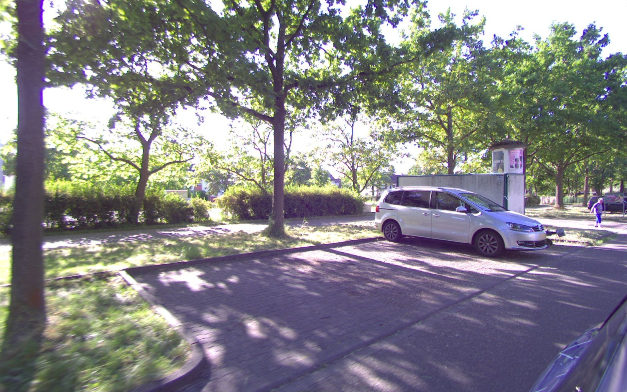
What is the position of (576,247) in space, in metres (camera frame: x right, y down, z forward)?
(7.76, 1.55, 9.42)

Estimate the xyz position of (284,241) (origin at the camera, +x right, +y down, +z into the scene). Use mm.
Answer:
(-691, 1350, 9165)

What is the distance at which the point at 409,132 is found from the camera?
65.3 feet

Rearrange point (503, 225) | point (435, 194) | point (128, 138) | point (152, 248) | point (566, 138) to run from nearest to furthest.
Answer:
point (503, 225), point (152, 248), point (435, 194), point (128, 138), point (566, 138)

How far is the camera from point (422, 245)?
9.51 meters

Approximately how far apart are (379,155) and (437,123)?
647cm

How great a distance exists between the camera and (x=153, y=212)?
15.7 m

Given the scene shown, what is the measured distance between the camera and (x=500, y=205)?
9.24 meters

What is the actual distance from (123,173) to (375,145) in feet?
51.5

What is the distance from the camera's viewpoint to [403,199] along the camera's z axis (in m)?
10.2

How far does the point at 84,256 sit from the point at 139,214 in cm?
963

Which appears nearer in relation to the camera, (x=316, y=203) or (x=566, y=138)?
(x=316, y=203)

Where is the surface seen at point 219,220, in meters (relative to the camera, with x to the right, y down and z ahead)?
(-4.86, 1.47, 17.59)

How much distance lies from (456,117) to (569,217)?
10.8m

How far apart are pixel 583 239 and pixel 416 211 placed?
19.2ft

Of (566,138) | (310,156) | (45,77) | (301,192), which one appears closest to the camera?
(45,77)

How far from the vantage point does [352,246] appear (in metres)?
9.22

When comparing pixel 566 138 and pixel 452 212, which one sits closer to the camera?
pixel 452 212

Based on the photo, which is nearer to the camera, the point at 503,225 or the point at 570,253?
the point at 503,225

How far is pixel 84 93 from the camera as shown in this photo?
5710mm

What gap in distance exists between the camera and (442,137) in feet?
71.9

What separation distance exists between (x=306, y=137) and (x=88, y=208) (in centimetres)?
1430

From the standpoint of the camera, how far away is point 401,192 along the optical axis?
33.9 feet
